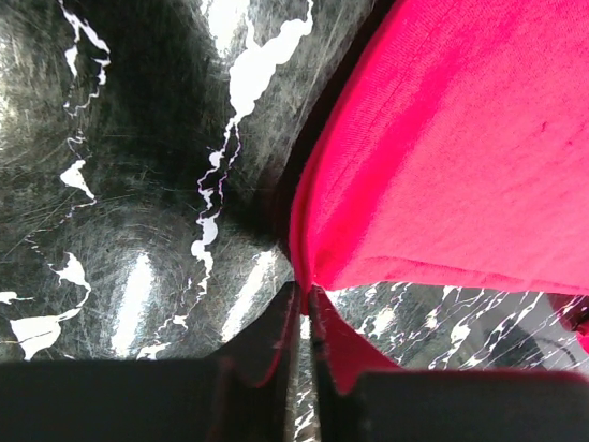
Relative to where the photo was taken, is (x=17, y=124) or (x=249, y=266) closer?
(x=17, y=124)

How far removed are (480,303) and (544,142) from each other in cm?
12.4

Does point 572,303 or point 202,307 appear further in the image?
point 572,303

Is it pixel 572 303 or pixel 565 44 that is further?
pixel 572 303

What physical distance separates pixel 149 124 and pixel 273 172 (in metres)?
0.038

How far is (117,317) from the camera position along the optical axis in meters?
0.145

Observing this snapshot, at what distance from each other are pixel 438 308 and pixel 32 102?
0.705ft

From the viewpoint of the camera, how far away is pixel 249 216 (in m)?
0.136

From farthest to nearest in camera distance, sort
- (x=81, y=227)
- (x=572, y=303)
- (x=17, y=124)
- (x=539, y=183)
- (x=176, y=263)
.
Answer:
(x=572, y=303)
(x=539, y=183)
(x=176, y=263)
(x=81, y=227)
(x=17, y=124)

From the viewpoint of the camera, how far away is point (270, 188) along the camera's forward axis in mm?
131

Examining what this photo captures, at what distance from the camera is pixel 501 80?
0.437ft

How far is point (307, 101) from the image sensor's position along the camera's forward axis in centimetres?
11.5

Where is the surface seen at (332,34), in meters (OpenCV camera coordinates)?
(0.009, -0.046, 0.105)

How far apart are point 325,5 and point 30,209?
0.088 m

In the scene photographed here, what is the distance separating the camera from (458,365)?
0.324m

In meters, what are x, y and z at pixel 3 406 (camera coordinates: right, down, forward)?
(-0.022, 0.014, 0.032)

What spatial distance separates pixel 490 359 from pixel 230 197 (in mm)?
317

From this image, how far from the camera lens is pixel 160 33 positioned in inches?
3.60

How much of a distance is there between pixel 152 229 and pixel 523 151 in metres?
0.141

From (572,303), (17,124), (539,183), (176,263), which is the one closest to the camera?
(17,124)

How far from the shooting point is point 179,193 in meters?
0.120

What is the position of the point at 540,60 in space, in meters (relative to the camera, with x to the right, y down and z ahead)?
(0.079, -0.052, 0.133)

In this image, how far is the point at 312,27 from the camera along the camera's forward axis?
0.335 ft
